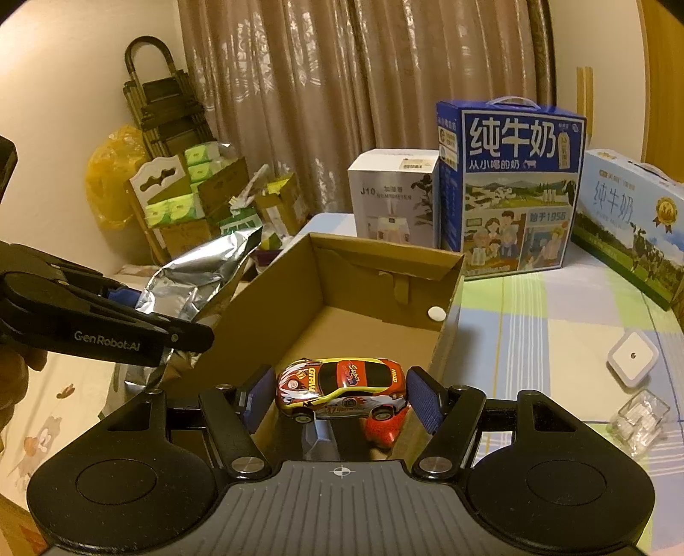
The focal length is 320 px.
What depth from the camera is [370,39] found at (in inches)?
41.24

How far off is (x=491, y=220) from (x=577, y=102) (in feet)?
2.511

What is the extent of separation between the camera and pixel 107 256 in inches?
51.13

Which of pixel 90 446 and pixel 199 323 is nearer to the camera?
pixel 90 446

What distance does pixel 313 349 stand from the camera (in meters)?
0.431

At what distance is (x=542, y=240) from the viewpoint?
450 mm

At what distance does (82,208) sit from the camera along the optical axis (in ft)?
3.633

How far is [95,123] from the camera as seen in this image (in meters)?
1.034

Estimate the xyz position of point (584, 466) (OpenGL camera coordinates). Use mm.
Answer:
(51, -36, -46)

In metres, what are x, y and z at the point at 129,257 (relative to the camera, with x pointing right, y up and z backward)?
(-1.137, 0.203, -1.423)

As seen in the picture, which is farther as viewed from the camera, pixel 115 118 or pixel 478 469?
pixel 115 118

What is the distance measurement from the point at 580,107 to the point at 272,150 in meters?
1.483

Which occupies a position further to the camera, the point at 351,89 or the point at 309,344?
the point at 351,89

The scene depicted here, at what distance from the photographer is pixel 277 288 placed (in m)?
0.390

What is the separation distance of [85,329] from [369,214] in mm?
455

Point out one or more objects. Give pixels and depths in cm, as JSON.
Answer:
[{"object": "box", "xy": [376, 257], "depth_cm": 39.1}]

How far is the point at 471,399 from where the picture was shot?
0.084m

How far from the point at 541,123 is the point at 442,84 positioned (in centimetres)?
107.4
